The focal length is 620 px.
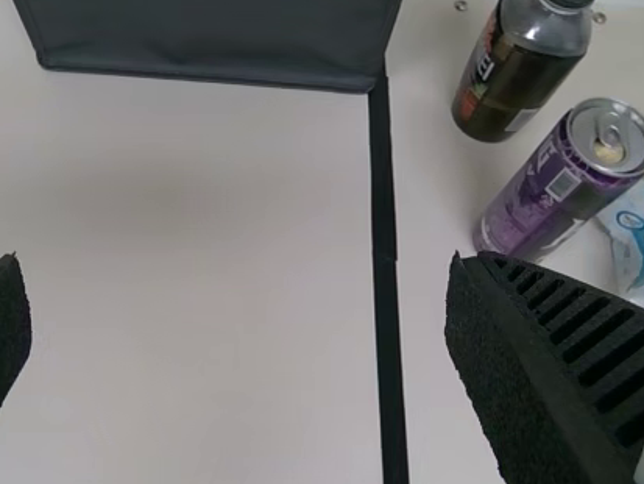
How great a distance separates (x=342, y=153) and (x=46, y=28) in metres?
0.260

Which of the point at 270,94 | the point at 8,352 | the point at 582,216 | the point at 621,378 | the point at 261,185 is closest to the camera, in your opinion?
the point at 621,378

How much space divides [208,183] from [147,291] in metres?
0.100

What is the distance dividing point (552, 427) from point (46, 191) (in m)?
0.463

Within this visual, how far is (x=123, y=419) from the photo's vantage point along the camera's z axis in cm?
40.6

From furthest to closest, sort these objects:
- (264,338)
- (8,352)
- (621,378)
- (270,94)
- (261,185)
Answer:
(270,94) > (261,185) > (264,338) > (8,352) > (621,378)

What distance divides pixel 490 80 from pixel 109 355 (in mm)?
345

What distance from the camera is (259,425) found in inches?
16.39

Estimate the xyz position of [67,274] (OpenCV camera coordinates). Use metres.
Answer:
(-0.188, 0.024, 0.441)

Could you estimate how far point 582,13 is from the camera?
424mm

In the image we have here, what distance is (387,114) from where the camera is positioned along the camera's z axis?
1.762ft

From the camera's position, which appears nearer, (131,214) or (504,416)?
(504,416)

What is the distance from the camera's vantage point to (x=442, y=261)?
48.6cm

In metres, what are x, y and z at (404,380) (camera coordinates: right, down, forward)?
(0.058, 0.098, 0.444)

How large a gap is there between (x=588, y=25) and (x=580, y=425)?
428mm

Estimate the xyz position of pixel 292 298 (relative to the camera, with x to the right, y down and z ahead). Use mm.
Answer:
(-23, 42, 457)

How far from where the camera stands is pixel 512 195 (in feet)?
1.414

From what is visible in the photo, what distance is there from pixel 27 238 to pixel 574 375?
0.446 m

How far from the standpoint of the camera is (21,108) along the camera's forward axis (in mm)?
492

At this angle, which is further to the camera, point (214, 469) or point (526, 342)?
point (214, 469)

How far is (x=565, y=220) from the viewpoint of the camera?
39.9 centimetres

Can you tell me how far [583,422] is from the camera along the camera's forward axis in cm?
7.4

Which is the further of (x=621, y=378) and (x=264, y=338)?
(x=264, y=338)
